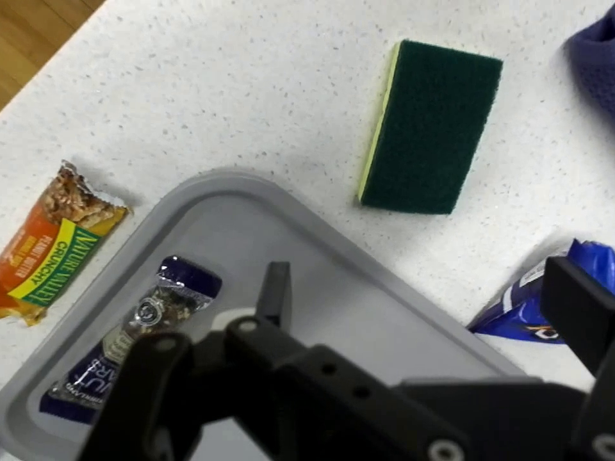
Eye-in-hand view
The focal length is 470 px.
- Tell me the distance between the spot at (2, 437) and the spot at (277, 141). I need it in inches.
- 12.1 inches.
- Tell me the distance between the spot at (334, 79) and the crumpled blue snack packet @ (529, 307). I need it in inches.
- 9.2 inches.
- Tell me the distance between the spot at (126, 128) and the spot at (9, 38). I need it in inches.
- 37.4 inches.
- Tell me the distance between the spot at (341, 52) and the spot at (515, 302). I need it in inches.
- 9.4 inches.
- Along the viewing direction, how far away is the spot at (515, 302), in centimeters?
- 37.1 centimeters.
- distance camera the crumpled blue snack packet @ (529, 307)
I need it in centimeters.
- 36.1 centimeters.
